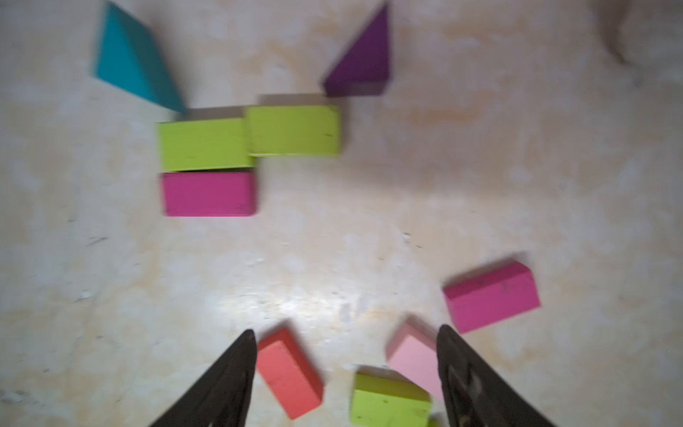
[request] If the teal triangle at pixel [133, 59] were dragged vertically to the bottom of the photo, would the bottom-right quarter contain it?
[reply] no
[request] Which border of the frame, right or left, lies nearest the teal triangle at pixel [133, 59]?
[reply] left
